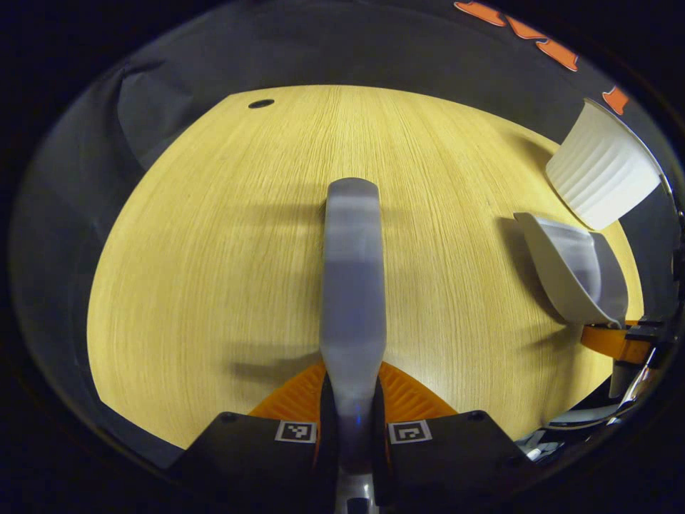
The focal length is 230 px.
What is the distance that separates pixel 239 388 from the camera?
0.142 metres

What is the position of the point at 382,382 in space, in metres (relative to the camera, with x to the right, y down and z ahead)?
(0.021, 0.077, 0.104)

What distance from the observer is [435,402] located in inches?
3.07

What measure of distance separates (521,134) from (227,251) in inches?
30.54

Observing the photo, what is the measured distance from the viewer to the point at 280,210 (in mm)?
226

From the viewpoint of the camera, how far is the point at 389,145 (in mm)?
292

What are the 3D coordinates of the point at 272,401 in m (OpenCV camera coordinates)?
(-0.035, 0.078, 0.084)

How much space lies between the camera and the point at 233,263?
7.70 inches

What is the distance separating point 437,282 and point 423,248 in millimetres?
40

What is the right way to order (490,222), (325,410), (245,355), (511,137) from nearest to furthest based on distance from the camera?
1. (325,410)
2. (245,355)
3. (490,222)
4. (511,137)

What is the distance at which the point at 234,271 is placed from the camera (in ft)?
0.629

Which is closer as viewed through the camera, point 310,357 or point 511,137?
point 310,357

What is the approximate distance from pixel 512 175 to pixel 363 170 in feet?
0.890

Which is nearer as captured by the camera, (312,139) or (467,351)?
(467,351)

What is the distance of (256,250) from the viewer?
0.203 meters

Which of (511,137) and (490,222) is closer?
(490,222)

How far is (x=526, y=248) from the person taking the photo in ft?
0.700

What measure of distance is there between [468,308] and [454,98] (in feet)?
2.343

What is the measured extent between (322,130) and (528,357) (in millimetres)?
445

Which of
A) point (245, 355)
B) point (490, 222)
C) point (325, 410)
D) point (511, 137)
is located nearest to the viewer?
point (325, 410)

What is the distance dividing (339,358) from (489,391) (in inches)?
6.51

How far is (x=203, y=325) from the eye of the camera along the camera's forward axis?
166 millimetres

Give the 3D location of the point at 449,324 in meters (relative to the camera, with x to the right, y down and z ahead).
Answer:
(0.093, 0.067, 0.174)
